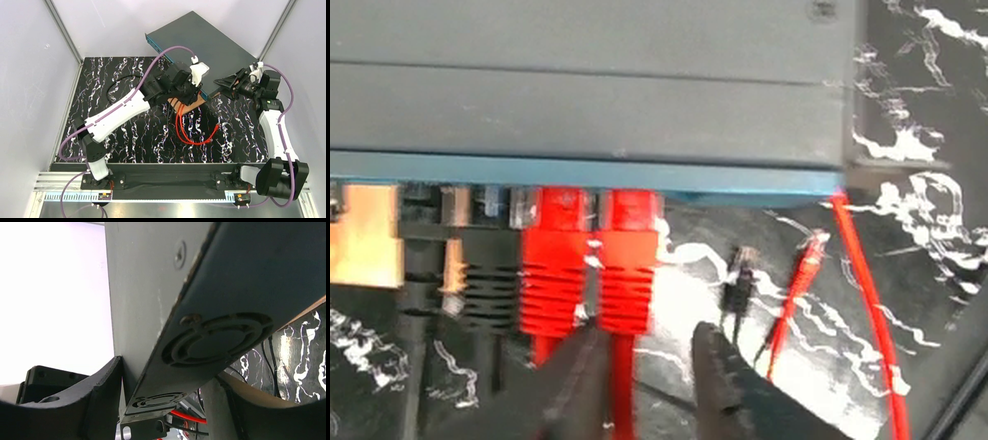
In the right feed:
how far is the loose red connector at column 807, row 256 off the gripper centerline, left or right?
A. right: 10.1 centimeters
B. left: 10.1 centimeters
A

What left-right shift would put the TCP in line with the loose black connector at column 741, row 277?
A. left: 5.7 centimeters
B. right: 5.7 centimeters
B

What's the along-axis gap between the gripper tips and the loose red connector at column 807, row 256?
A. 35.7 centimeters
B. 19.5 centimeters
B

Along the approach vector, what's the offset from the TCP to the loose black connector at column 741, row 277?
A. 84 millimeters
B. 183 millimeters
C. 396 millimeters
B

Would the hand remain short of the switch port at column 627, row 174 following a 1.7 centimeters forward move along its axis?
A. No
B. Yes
A

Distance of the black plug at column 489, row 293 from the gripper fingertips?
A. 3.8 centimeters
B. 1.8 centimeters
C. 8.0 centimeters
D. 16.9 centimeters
A

